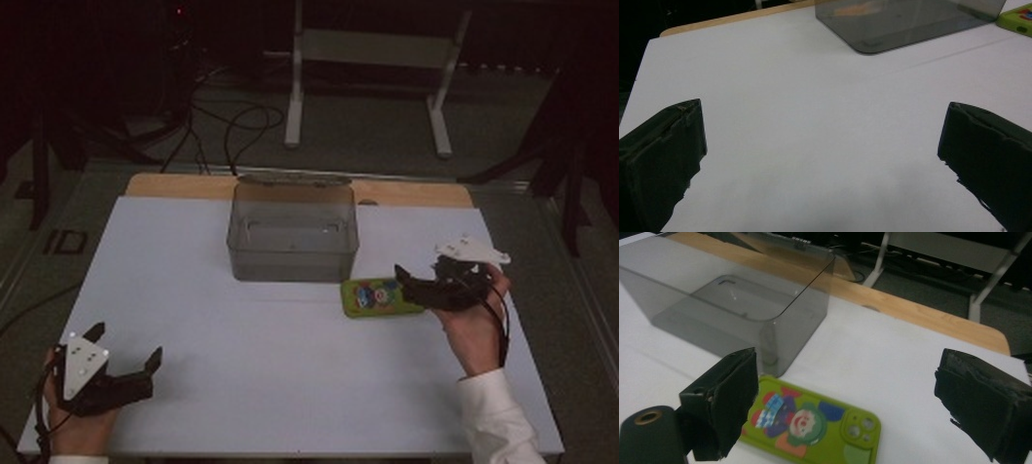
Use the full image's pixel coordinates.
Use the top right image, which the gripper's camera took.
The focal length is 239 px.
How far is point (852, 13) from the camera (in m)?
0.282
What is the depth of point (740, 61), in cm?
31.1
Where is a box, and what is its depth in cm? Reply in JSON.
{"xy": [906, 7], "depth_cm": 26.7}
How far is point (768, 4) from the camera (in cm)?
170.2
